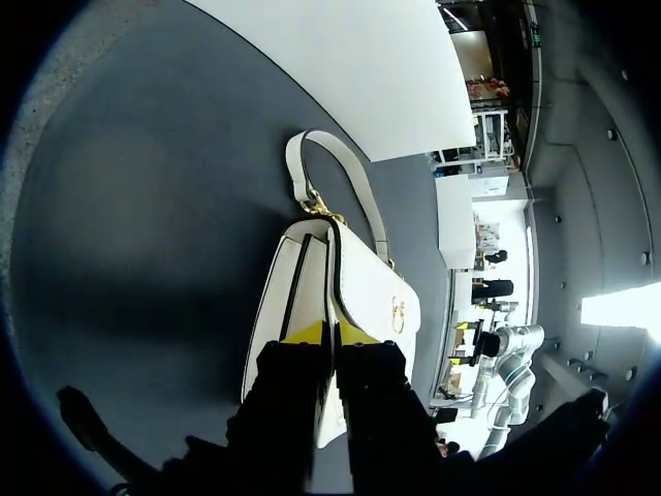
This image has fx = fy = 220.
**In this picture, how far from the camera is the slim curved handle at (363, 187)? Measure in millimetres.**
247

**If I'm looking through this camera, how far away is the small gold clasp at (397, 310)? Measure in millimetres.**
180

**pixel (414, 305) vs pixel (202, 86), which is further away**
pixel (414, 305)

